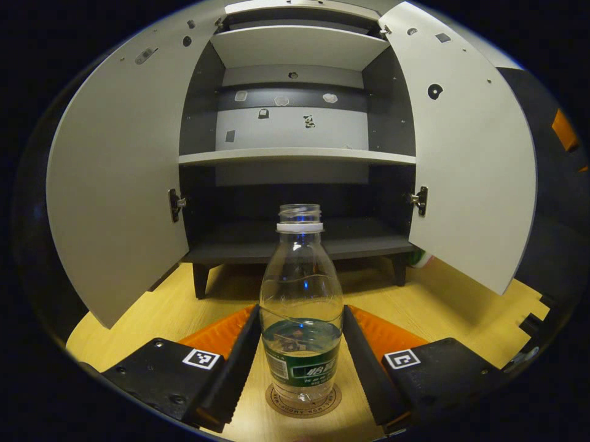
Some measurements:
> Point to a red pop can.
No red pop can visible
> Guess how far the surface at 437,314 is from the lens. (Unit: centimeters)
27.5
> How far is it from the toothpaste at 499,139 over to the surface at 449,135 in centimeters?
Not in frame
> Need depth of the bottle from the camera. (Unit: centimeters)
10.0
